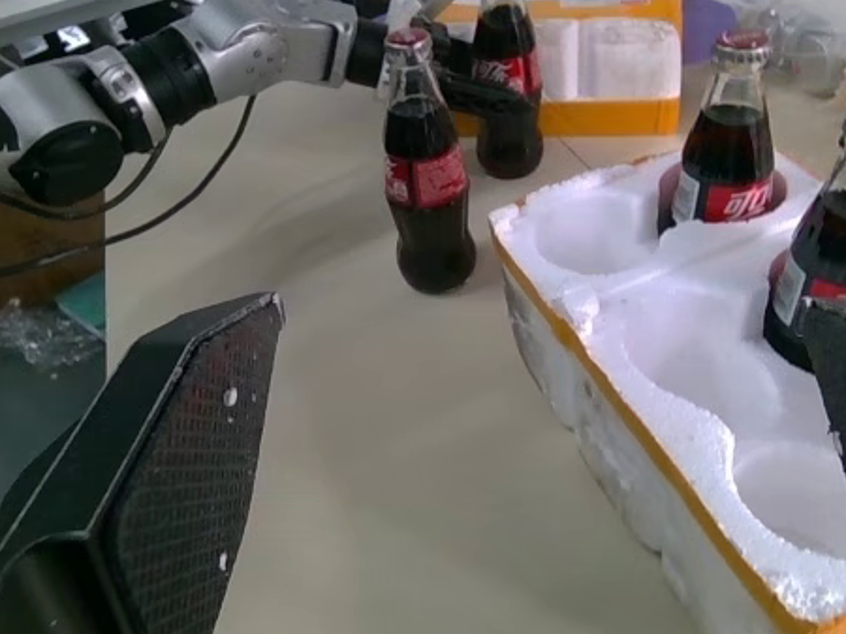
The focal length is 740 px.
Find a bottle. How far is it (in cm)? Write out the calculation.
Position in the image: (425, 166)
Endpoints: (387, 164), (462, 157)
Apparent size = √((462 - 387)² + (164 - 157)²) = 75 px
True size ≈ 4.6 cm
Distance from the camera = focal length · true size / apparent size = 740 · 4.6 / 75 = 45.4 cm
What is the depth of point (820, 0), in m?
0.65
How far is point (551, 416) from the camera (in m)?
0.42
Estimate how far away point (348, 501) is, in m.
0.39
